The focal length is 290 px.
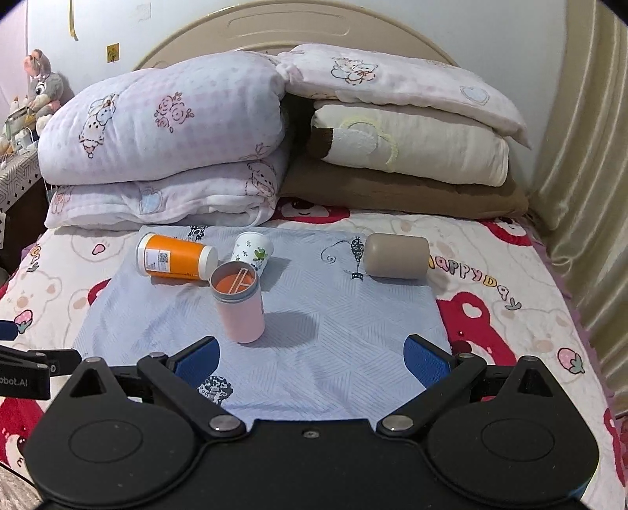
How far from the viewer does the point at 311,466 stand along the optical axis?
0.045m

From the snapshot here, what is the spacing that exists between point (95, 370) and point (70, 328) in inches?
21.22

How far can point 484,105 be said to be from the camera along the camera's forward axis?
0.491m

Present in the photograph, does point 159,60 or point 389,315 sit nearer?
point 389,315

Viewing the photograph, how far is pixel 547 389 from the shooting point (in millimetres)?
61

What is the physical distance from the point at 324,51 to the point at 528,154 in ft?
3.108

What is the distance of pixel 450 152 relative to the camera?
55.6 centimetres

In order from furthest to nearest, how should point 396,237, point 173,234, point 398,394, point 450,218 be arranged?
1. point 450,218
2. point 173,234
3. point 396,237
4. point 398,394

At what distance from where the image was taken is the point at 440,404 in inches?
2.39

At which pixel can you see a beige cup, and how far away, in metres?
(397,255), 0.465 metres

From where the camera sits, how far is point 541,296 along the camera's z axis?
50.5 centimetres

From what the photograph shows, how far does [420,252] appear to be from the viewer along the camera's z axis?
45.9cm

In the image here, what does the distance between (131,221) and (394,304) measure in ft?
1.977

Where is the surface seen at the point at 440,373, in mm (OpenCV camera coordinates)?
(48, 37, 94)

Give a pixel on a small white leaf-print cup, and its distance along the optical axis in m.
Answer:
(252, 251), 0.470 m

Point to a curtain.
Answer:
(580, 156)

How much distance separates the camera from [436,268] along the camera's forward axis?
1.844ft

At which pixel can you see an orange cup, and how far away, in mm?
[176, 257], 450 mm

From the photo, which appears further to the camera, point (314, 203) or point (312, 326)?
point (314, 203)

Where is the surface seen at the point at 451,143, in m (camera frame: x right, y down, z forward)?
(0.317, -0.287, 0.548)

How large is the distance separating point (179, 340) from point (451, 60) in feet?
3.665
